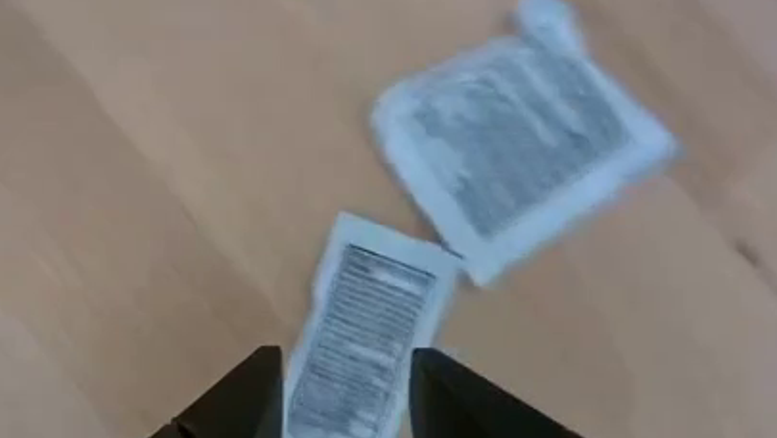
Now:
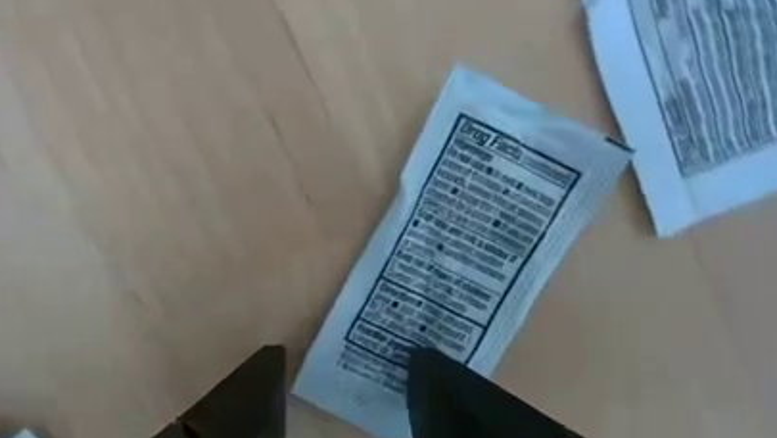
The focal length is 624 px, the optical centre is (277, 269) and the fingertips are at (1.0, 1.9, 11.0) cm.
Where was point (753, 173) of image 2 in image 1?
[530, 226]
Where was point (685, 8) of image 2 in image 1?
[446, 129]
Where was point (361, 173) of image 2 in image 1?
[264, 301]
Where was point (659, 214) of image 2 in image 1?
[478, 272]
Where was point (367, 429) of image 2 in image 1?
out of view
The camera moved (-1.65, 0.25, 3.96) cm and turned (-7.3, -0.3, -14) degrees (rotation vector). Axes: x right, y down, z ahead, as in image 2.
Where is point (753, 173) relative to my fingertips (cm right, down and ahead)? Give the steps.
In image 1: (530, 226)
Lens distortion: small
Corrected for the turn = (530, 226) rotated by (7.3, 0.3, 14) degrees = (549, 210)
Shift in x = 549 - 753 = -204 px
Pixels from centre = 549 - 277 = 272 px
Depth = (focal length · move right - pixels from centre · move ahead) / shift = (624 · (-1.65) - 272 · 3.96) / (-204) = (-1029.6 - 1077.12) / (-204) = -2106.72 / (-204) = 10.3 cm
Right of the camera = (x - centre x) · depth / focal length = (753 - 277) · 10.3 / 624 = 7.9 cm
Down from the camera = (y - centre y) · depth / focal length = (173 - 269) · 10.3 / 624 = -1.6 cm
From the fingertips = (right, down, depth) - fingertips = (7.9, -1.6, 10.3) - (1.0, 1.9, 11.0) = (6.9, -3.5, -0.7) cm
Between the fingers? no
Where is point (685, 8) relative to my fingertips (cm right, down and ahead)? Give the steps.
In image 1: (446, 129)
Lens distortion: small
Corrected for the turn = (446, 129) rotated by (7.3, 0.3, 14) degrees = (495, 91)
Shift in x = 495 - 685 = -190 px
Pixels from centre = 495 - 277 = 218 px
Depth = (focal length · move right - pixels from centre · move ahead) / shift = (624 · (-1.65) - 218 · 3.96) / (-190) = (-1029.6 - 863.28) / (-190) = -1892.88 / (-190) = 10.0 cm
Right of the camera = (x - centre x) · depth / focal length = (685 - 277) · 10.0 / 624 = 6.5 cm
Down from the camera = (y - centre y) · depth / focal length = (8 - 269) · 10.0 / 624 = -4.2 cm
From the fingertips = (right, down, depth) - fingertips = (6.5, -4.2, 10.0) - (1.0, 1.9, 11.0) = (5.5, -6.1, -1.0) cm
Between the fingers? no
